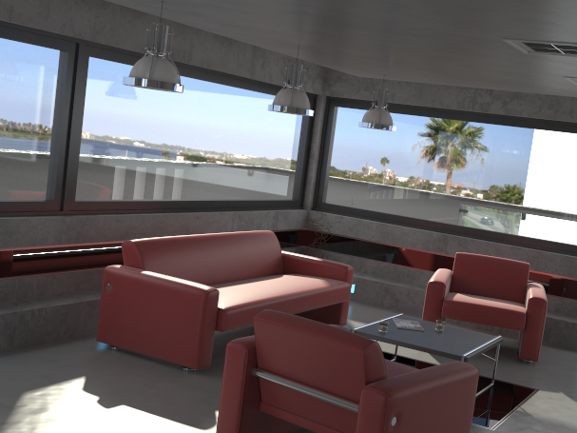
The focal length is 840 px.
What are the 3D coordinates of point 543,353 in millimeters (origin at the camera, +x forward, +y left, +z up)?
(8622, -2654, -1427)

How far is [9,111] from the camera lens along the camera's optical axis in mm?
6801

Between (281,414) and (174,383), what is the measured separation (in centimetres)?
148

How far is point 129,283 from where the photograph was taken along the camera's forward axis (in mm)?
6744

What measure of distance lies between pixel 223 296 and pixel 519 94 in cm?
460

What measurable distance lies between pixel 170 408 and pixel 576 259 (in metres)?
5.48

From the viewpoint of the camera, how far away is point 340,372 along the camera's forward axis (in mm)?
4527

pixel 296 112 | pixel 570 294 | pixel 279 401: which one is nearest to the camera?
pixel 279 401

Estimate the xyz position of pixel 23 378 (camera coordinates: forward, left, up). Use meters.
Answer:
(5.94, 1.83, -1.12)

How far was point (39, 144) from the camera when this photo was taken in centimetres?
711

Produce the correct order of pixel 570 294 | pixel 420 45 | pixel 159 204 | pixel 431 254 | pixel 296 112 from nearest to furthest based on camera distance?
pixel 420 45, pixel 296 112, pixel 159 204, pixel 570 294, pixel 431 254

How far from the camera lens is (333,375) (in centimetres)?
457

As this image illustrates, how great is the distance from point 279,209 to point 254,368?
5664mm

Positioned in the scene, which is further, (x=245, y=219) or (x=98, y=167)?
(x=245, y=219)

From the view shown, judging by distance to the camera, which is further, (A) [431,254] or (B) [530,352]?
(A) [431,254]

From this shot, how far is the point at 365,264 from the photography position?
1059cm

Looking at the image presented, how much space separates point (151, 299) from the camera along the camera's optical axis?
6635 mm

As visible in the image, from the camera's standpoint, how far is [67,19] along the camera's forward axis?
696 cm

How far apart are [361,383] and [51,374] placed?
8.71 feet

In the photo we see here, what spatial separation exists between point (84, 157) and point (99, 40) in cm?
103

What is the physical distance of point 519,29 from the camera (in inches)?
181

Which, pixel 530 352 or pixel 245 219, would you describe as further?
pixel 245 219

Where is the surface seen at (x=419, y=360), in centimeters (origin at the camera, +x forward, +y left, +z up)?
(773, -122, -133)
